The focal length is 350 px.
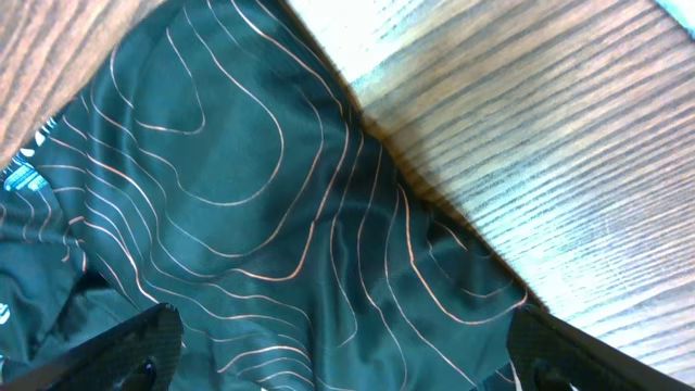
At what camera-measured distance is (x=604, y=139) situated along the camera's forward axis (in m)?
0.144

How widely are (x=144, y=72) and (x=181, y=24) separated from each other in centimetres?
2.7

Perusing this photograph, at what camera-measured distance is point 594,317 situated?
18.2 cm

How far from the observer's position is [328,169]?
15.3cm

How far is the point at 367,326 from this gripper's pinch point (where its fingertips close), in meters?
0.094

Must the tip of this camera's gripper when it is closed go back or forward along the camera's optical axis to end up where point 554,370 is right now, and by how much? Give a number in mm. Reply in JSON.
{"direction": "back", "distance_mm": 18}

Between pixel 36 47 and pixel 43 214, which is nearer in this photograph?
pixel 36 47

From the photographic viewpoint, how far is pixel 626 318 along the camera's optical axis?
17.9cm

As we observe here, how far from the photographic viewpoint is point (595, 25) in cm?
12.8

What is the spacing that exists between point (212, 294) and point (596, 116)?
7.79 inches

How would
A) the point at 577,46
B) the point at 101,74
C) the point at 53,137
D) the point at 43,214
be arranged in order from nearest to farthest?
the point at 577,46 < the point at 101,74 < the point at 53,137 < the point at 43,214

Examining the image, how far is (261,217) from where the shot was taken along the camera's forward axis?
6.39 inches

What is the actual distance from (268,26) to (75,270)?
199 millimetres

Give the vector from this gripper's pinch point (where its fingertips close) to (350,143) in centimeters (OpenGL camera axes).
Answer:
(0.3, 5.6, -5.5)

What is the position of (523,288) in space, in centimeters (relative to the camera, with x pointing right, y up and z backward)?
(9.2, -4.8, -18.0)

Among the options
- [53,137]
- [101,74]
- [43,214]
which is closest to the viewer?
[101,74]

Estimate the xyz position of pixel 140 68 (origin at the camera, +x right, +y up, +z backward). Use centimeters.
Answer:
(-8.8, 5.4, -15.1)

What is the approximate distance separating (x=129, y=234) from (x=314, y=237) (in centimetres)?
10.0

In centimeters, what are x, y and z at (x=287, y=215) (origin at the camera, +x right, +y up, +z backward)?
(-2.6, -1.0, -16.2)

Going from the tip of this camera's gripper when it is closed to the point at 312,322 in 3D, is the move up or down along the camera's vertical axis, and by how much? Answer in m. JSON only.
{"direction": "down", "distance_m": 0.032}

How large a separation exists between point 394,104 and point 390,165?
0.088 feet

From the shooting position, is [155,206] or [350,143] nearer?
[350,143]

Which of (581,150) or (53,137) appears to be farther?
(53,137)

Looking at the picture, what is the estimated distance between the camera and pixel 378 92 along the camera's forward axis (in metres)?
0.151

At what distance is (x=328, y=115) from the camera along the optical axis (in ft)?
0.480

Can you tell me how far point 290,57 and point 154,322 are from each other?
10.6cm

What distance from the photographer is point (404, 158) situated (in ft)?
0.530
